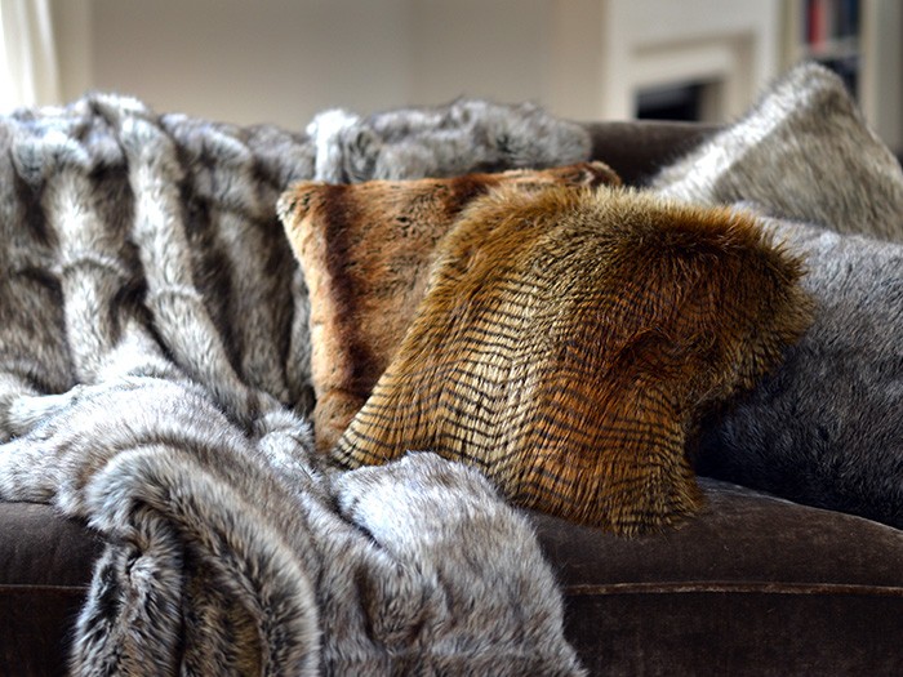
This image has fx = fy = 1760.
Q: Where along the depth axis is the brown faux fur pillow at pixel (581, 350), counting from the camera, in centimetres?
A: 181 centimetres
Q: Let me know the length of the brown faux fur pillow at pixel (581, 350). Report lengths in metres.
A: 0.52 metres
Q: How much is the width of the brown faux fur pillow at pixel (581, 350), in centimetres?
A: 37 centimetres
